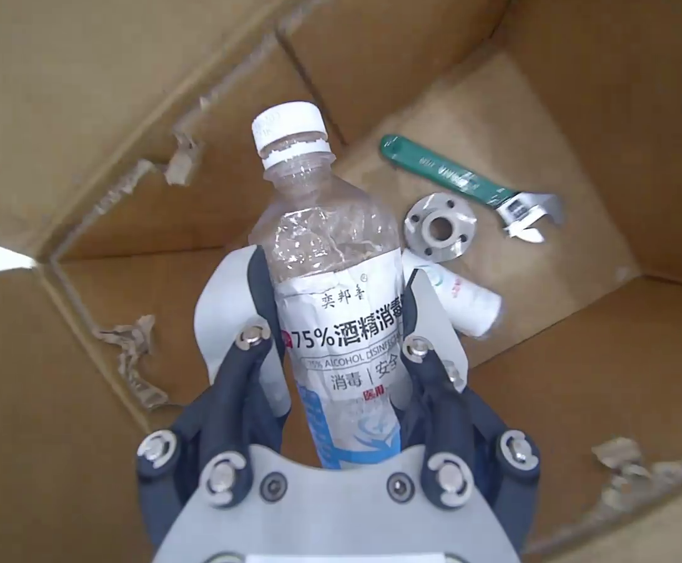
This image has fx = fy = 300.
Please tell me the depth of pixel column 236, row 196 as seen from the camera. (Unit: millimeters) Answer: It's roughly 214 mm from the lens.
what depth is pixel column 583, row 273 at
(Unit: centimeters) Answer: 23.9 cm.
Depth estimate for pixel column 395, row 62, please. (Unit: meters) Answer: It's 0.188 m away.
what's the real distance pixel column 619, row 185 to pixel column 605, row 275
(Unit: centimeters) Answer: I get 7.2 cm.
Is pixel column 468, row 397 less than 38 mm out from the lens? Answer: Nope.
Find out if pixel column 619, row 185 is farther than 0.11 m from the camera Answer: Yep.
